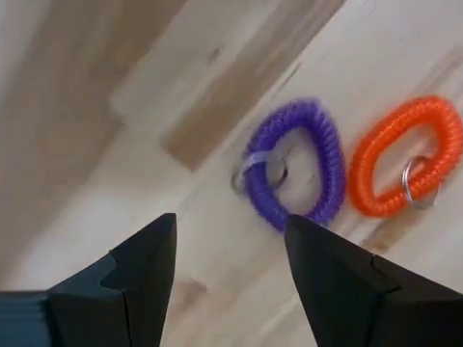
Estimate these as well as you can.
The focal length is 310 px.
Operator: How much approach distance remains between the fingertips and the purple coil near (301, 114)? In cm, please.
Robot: around 3.7 cm
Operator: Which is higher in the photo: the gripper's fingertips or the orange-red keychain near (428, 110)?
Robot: the orange-red keychain near (428, 110)
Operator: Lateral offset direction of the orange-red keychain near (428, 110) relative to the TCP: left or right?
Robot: right
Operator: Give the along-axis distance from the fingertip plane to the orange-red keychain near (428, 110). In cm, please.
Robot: around 4.2 cm
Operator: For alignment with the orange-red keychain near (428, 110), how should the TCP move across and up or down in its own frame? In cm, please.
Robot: right by 8.6 cm; up by 3.6 cm
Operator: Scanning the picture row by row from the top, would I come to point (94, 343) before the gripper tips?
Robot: no
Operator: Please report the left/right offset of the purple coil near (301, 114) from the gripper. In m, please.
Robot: right by 0.029 m
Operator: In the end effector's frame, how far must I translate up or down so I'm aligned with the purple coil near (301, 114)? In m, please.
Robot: up by 0.035 m
